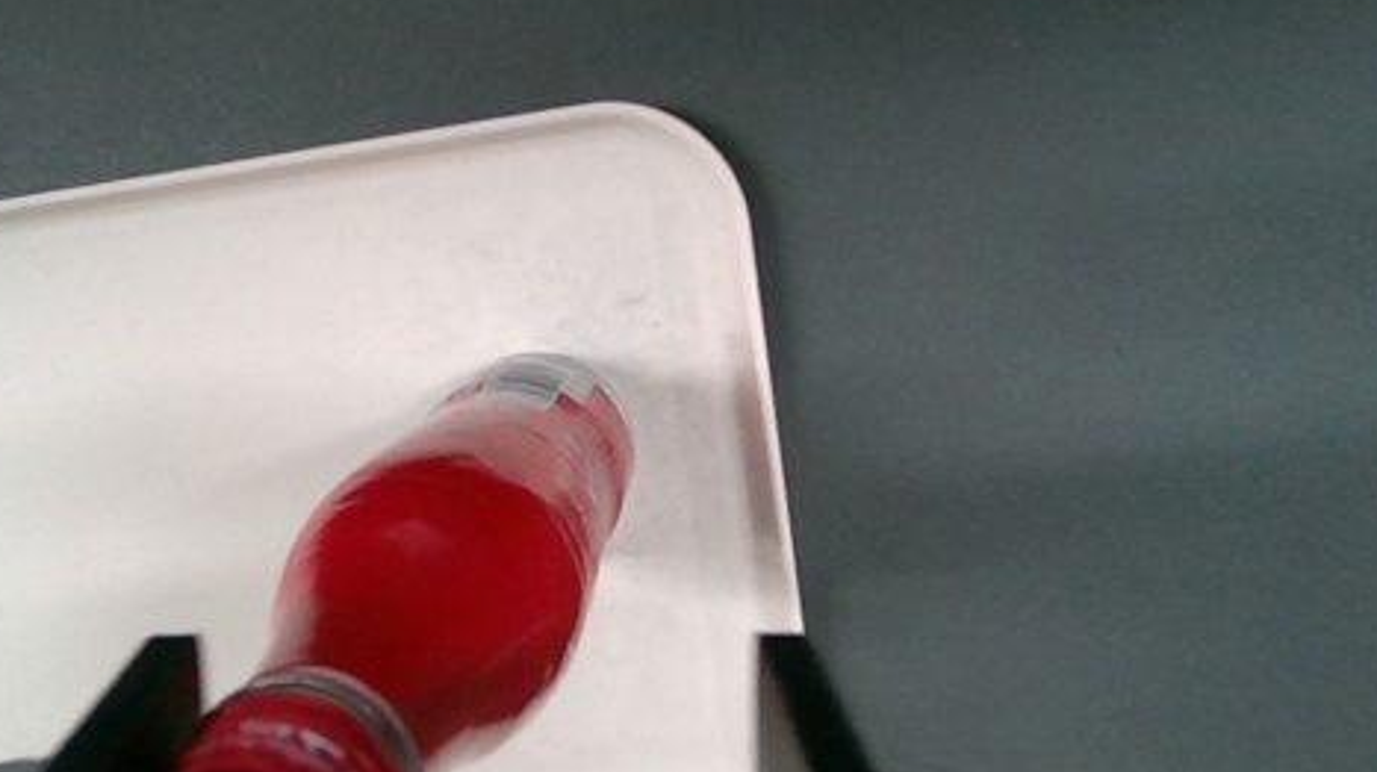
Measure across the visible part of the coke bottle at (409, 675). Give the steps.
True size ≈ 3.7 cm
Opposite edges: (281, 589), (499, 735)
Size in the image = √((499 − 281)² + (735 − 589)²) = 262 px
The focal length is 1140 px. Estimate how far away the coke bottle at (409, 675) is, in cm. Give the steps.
Depth = focal length × true size / size in the image = 1140 × 3.7 / 262 = 16.1 cm
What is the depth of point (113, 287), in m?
0.313
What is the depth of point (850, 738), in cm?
11.5
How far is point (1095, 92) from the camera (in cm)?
27.8
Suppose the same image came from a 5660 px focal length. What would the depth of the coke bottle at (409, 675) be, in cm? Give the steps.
Depth = focal length × true size / size in the image = 5660 × 3.7 / 262 = 79.9 cm
